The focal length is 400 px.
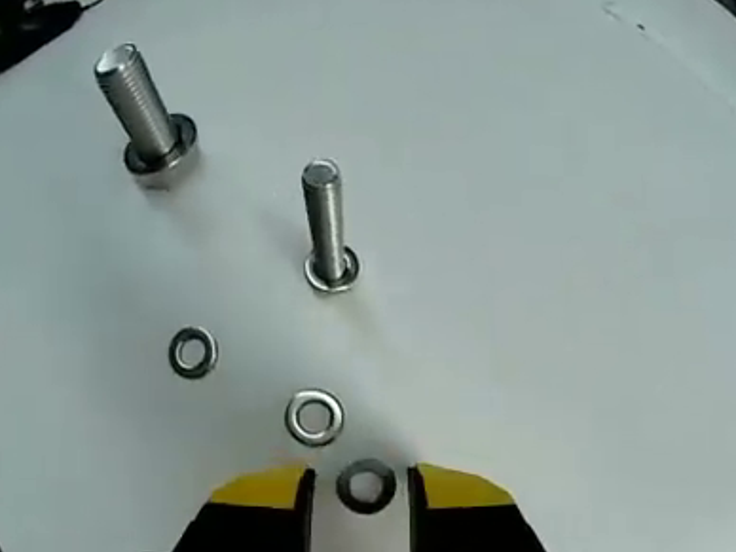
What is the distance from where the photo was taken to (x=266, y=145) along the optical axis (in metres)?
0.174

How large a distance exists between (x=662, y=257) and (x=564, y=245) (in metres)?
0.060

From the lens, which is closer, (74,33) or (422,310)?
(422,310)

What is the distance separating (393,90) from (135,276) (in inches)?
6.02

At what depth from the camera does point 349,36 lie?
0.213 m

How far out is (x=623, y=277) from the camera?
15.0 centimetres

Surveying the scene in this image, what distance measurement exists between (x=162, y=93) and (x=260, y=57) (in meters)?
0.062

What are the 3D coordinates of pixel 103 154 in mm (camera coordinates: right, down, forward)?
(-143, -68, 175)

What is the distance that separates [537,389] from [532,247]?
0.058 m

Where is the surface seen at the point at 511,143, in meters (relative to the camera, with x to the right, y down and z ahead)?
(0.070, -0.065, 0.177)

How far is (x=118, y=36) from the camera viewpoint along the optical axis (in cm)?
23.2

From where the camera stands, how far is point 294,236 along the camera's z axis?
0.504 feet

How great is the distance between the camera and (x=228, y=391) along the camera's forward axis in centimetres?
12.8

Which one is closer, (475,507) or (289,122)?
(475,507)

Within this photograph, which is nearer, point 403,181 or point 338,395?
point 338,395

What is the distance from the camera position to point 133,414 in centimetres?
12.3

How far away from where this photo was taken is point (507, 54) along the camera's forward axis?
211mm
